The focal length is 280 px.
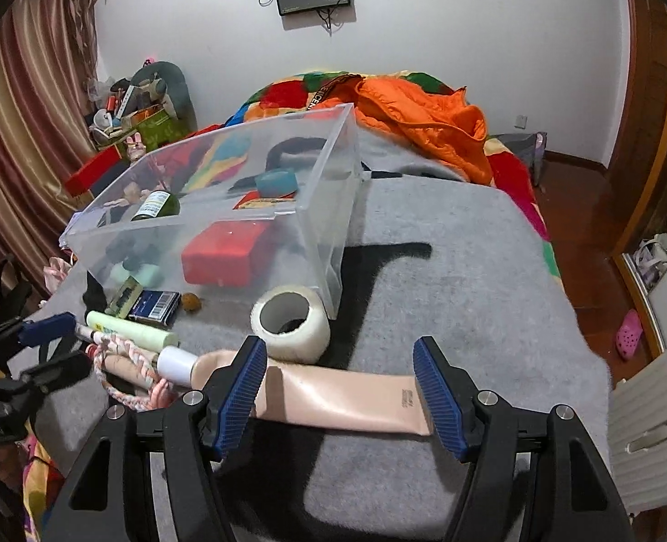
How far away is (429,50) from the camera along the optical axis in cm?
117.7

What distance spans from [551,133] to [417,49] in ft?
3.542

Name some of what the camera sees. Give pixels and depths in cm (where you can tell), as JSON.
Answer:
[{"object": "teal tape ring", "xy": [277, 184]}, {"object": "red box", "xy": [224, 257], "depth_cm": 14.4}, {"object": "green bottle", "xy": [156, 207], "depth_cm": 22.9}, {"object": "grey blanket", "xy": [457, 298], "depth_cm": 15.2}]

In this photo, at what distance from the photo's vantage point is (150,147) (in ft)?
4.368

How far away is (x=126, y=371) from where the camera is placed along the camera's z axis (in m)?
0.131

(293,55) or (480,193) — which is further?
(293,55)

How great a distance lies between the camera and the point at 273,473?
0.337ft

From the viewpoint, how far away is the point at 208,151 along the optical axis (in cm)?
26.1

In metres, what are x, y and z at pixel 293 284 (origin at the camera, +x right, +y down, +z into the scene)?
(-0.021, 0.007, 0.150)

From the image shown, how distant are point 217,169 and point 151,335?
0.649 feet

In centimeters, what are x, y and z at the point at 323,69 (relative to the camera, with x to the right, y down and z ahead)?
(-6.6, -120.2, 137.4)

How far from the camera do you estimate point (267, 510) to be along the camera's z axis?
8.9cm

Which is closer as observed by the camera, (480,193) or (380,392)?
(380,392)

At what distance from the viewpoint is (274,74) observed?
1409mm

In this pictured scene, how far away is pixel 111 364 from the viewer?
0.134 meters

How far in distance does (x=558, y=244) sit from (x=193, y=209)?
141.8cm

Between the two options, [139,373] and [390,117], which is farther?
[390,117]

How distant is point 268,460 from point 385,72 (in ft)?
5.878
